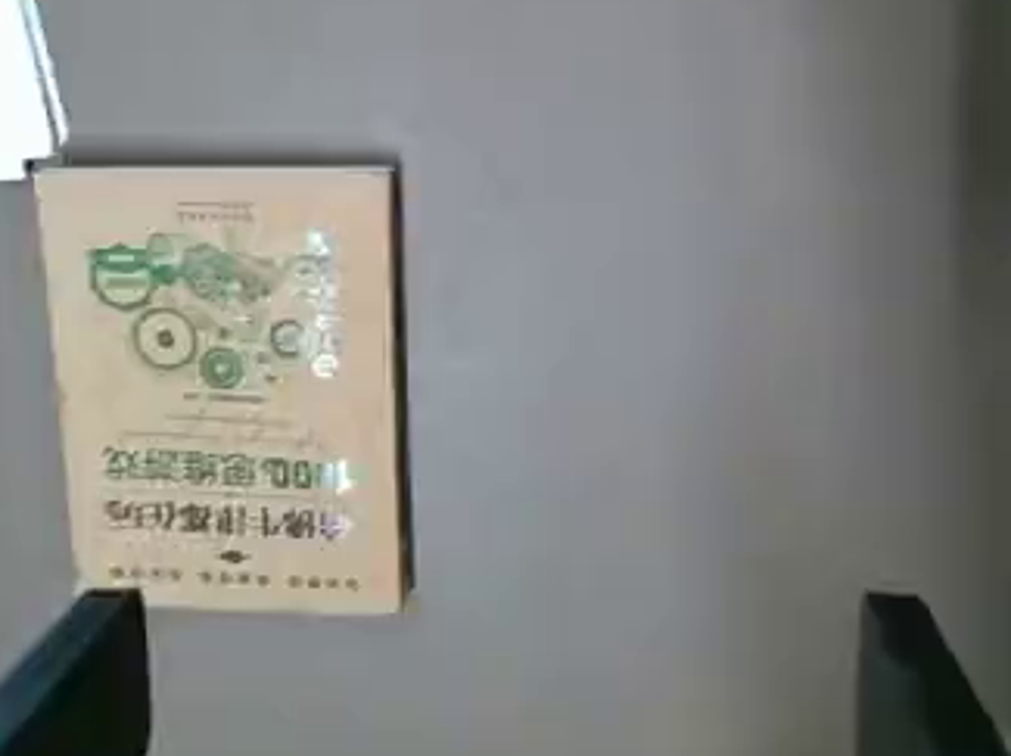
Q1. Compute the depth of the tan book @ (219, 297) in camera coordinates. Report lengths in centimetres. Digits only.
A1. 58.8

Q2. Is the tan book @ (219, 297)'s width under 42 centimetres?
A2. yep

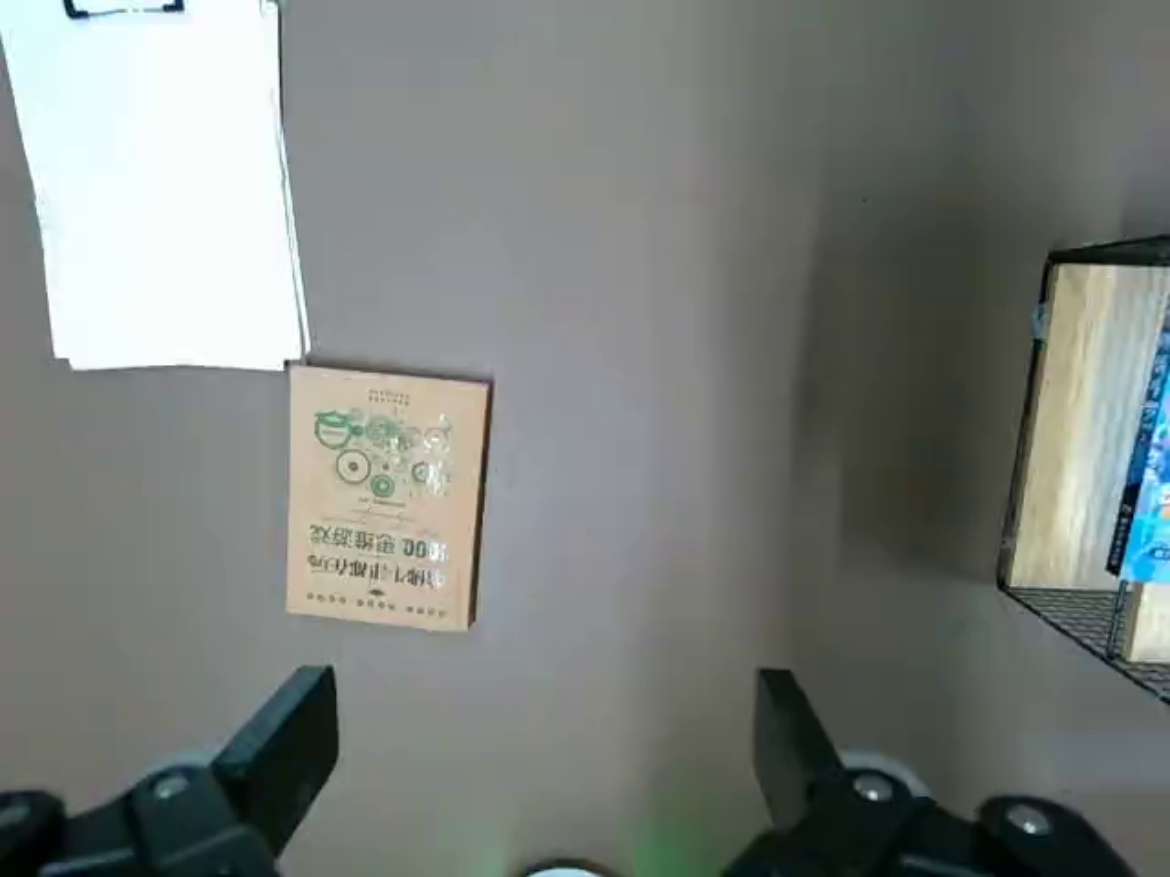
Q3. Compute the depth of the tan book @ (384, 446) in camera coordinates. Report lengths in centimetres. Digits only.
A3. 62.5

